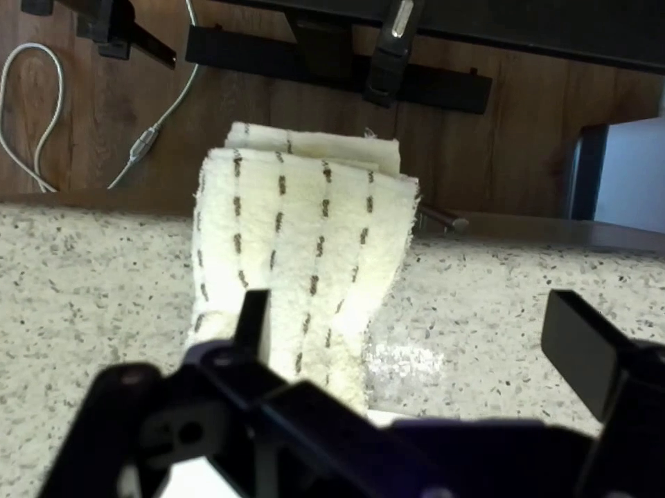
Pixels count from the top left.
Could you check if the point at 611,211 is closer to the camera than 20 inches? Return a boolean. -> false
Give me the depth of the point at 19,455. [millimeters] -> 292 millimeters
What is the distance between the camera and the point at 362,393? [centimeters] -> 25.4 centimeters
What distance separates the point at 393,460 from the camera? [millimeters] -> 75 millimeters
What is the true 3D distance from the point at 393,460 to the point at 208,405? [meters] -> 0.040 meters
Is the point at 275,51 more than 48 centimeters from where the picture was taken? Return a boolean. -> true
